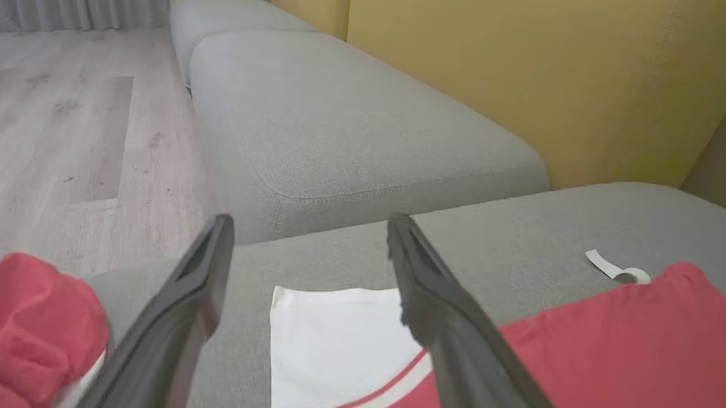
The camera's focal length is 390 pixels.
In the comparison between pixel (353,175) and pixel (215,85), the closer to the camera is pixel (353,175).
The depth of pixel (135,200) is 40.3 inches.
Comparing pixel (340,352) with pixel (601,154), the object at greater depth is pixel (601,154).
